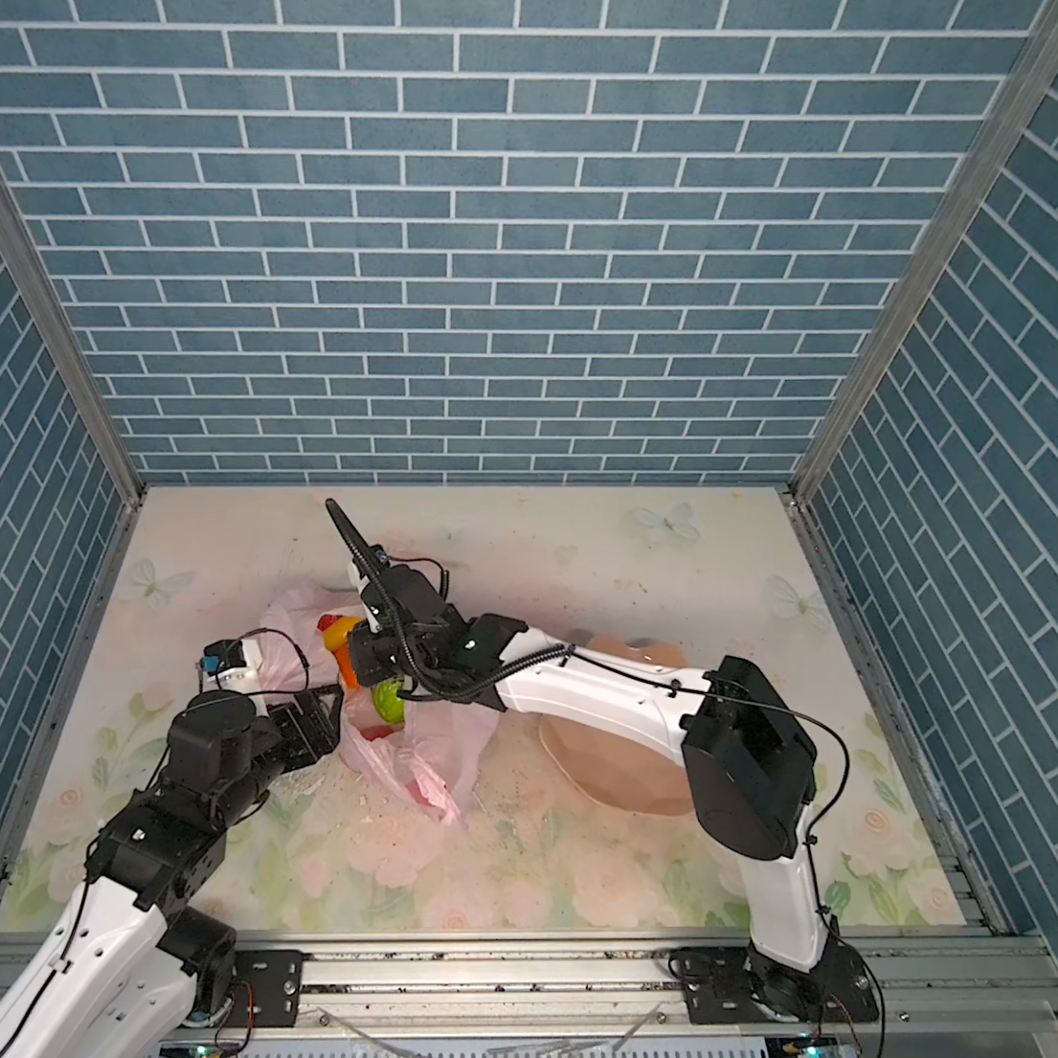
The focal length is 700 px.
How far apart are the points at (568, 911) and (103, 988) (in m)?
0.503
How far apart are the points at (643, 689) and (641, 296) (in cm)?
66.0
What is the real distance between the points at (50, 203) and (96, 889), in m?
0.812
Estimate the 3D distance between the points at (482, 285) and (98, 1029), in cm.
91.9
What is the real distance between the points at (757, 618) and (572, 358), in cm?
48.5
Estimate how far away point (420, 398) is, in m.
1.129
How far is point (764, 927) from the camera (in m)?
0.633
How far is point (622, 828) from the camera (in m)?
0.862
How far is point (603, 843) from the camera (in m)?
0.856
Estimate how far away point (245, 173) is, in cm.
86.3
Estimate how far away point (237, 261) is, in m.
0.952
